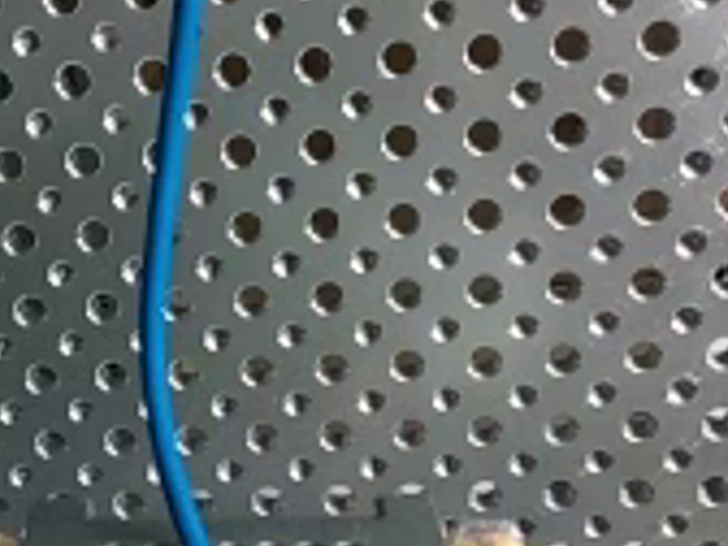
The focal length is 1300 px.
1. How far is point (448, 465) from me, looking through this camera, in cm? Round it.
About 35 centimetres.
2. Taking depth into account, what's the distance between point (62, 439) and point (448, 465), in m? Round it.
About 0.11 metres.
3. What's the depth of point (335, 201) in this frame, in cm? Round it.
About 33 centimetres.
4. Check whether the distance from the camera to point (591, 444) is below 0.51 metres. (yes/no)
Yes.
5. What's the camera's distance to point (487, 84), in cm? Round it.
About 31 centimetres.
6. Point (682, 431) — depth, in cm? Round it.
About 35 centimetres.
